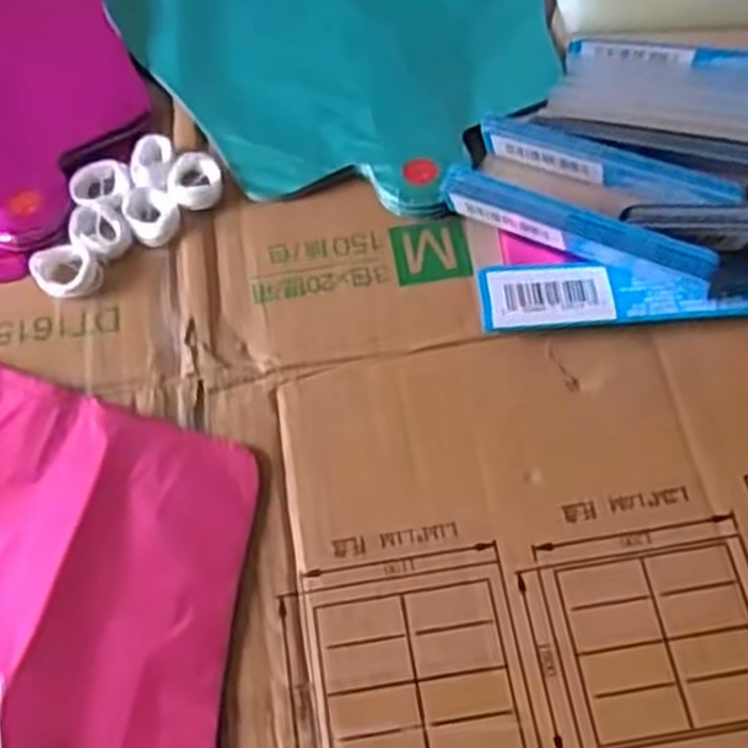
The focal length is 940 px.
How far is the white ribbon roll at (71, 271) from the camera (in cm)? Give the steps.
Edge pixels: (28, 271), (104, 271)
Actual size ~ 3.4 cm
Size in the image = 104 - 28 = 76 px
Depth = focal length * actual size / size in the image = 940 * 3.4 / 76 = 42.1 cm
